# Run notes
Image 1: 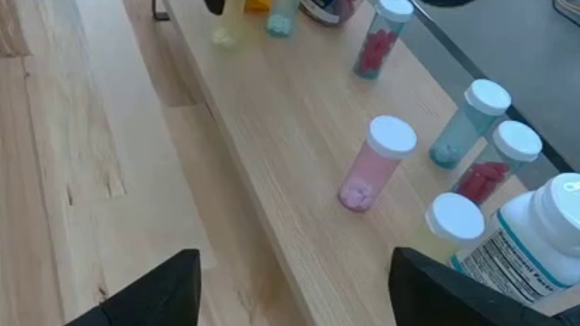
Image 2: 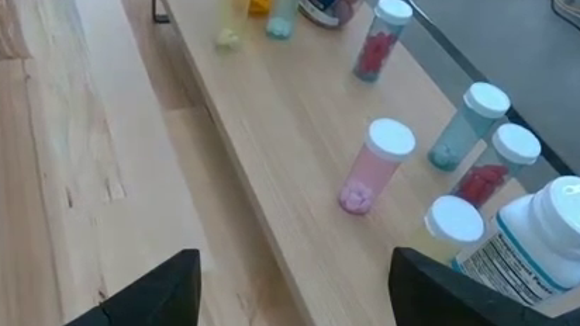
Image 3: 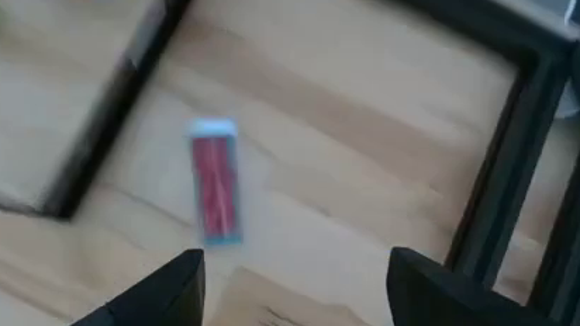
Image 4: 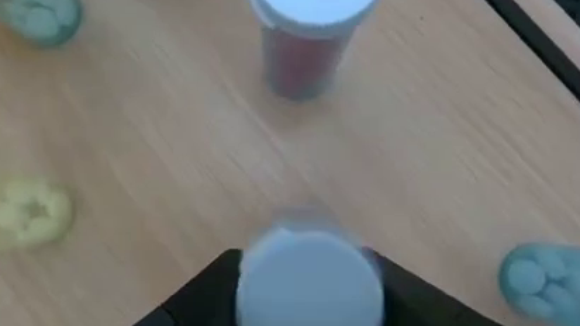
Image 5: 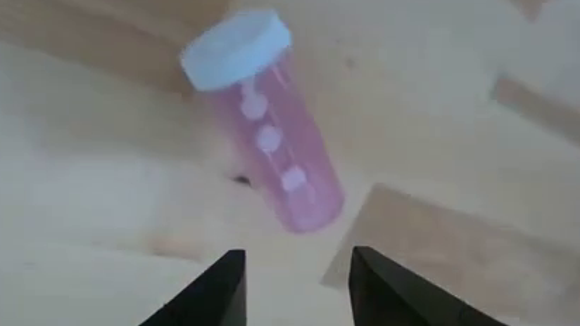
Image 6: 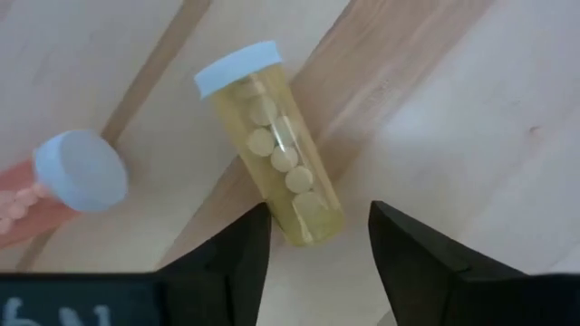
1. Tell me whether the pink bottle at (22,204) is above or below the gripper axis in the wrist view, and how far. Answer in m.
up: 0.008
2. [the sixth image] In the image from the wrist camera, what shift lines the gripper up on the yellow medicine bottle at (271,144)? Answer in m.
left: 0.017 / up: 0.031
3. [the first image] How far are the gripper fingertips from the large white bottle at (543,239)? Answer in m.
0.164
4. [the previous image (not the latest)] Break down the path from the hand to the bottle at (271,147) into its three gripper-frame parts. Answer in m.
left: 0.006 / up: 0.020 / forward: 0.038
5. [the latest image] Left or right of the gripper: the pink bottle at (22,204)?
left
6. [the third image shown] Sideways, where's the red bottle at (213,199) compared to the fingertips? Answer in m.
left: 0.033
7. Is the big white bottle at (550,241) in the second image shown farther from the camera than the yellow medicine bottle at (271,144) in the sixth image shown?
yes
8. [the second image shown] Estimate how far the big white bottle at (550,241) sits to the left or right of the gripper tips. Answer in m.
right: 0.127
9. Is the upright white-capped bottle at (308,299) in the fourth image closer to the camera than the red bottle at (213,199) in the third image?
yes
